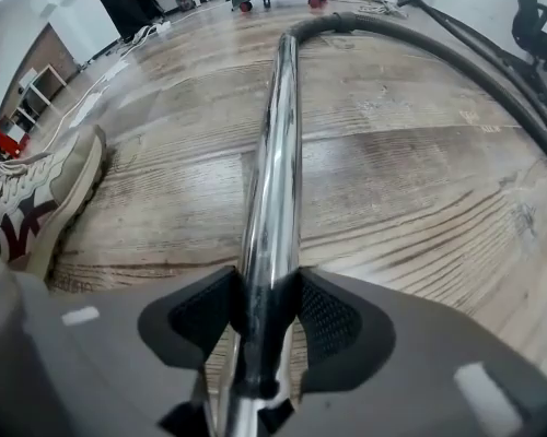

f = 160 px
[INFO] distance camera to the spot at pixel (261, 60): 22 cm.
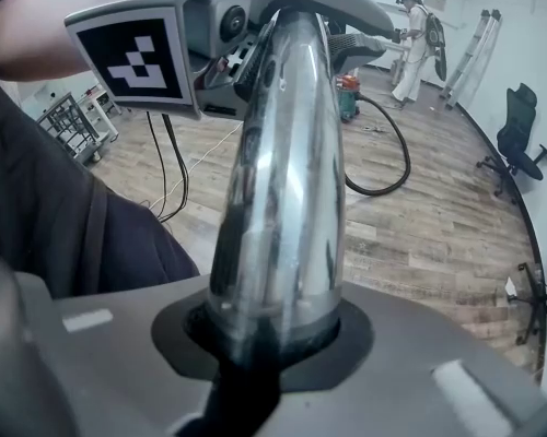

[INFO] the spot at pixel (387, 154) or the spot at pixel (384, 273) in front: The spot at pixel (384, 273).
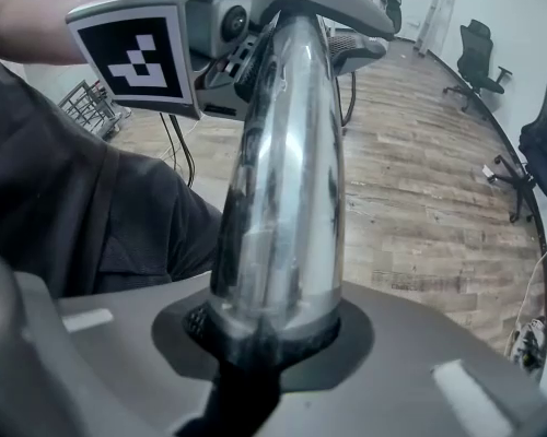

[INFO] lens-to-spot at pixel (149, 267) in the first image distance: 15 cm.
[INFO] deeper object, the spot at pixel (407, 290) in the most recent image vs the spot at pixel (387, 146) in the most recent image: The spot at pixel (387, 146) in the most recent image.
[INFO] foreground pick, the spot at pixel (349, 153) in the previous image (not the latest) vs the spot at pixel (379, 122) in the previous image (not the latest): The spot at pixel (349, 153) in the previous image (not the latest).
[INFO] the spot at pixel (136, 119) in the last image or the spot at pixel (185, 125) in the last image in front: The spot at pixel (185, 125) in the last image.
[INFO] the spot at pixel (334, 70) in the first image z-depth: 20 cm.
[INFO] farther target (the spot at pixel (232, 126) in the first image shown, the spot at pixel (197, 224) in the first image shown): The spot at pixel (232, 126) in the first image shown.
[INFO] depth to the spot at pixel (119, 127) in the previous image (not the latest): 191 cm.
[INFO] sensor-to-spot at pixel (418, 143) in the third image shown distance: 97 cm.
